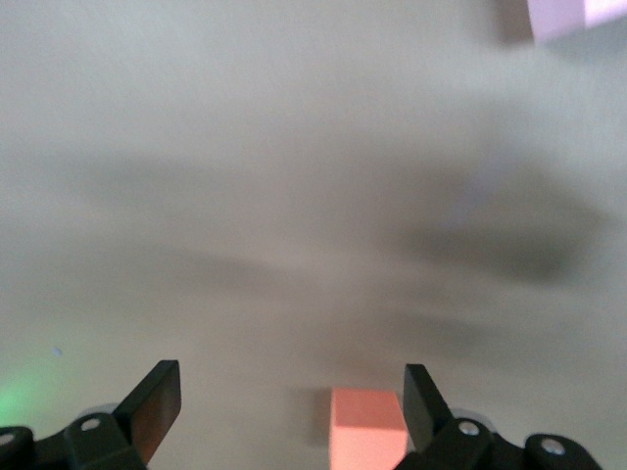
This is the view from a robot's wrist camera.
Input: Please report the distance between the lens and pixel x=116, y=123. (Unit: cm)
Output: 31.0
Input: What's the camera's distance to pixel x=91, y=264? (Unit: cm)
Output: 34.9
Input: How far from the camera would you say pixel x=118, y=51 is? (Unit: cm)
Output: 29.4
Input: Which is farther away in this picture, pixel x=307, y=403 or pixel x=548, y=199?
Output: pixel x=307, y=403
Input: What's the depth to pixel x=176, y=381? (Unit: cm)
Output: 14.7
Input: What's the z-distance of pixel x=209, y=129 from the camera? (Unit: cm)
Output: 30.8
